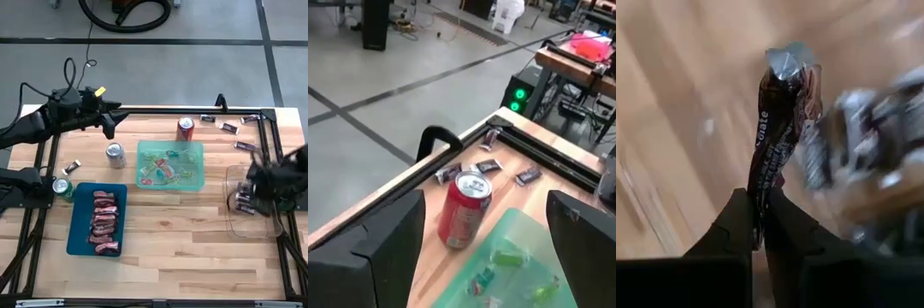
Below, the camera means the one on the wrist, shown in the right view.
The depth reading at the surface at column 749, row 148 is 27.9cm.
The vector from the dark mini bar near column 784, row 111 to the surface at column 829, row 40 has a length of 18.8cm.
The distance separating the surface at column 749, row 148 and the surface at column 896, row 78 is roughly 14.4cm.
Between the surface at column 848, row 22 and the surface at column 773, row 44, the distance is 6.6cm.
